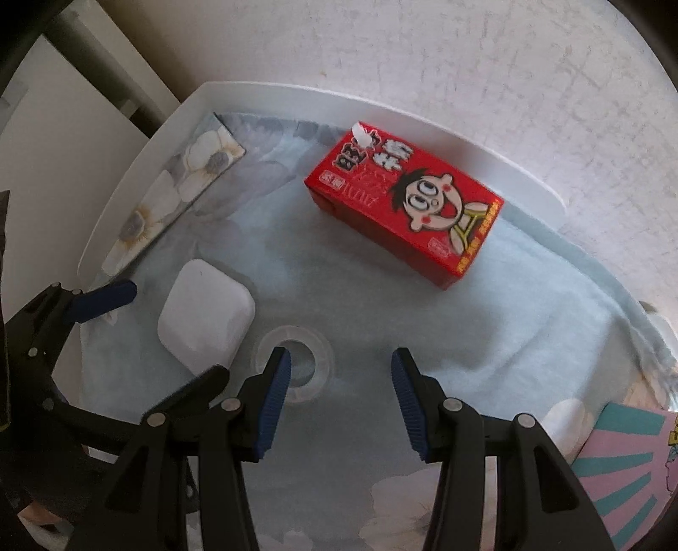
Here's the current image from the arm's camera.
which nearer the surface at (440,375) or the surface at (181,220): The surface at (440,375).
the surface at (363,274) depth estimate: 140 millimeters.
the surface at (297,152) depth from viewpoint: 160 millimeters.
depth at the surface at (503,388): 125 millimeters.
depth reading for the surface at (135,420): 127 millimeters.
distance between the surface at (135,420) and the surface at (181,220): 152 millimeters.
